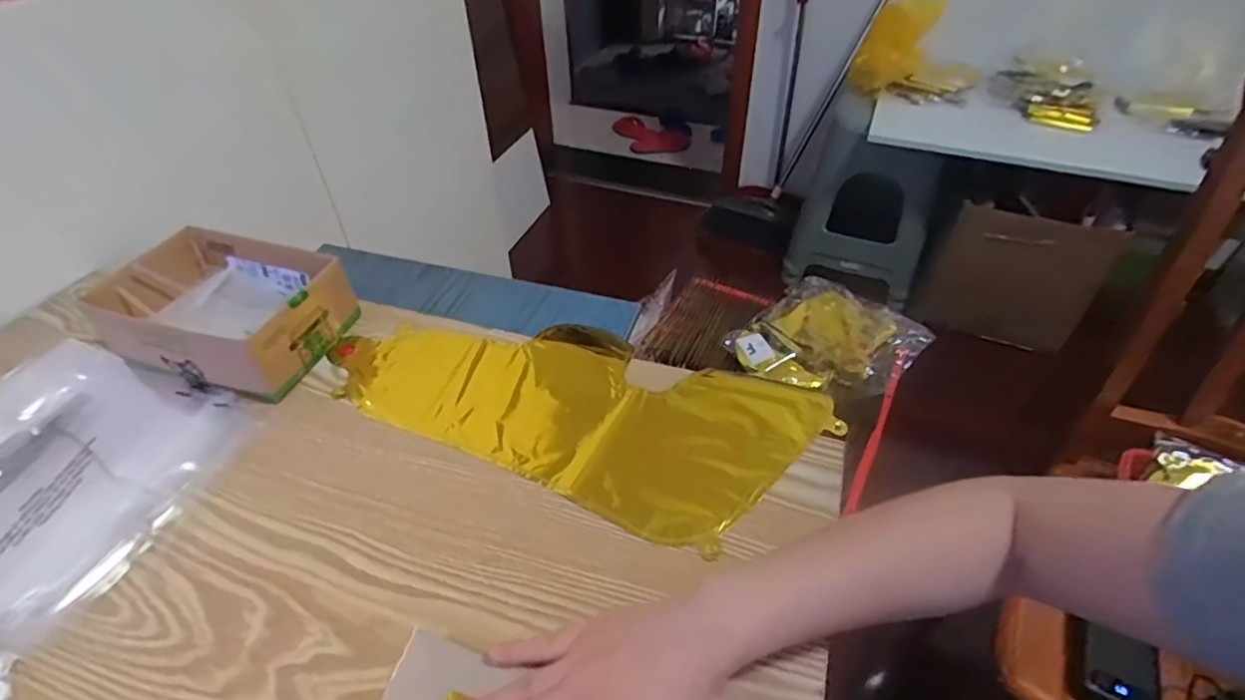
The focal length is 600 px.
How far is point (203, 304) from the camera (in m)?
0.512
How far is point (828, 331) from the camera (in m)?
0.842
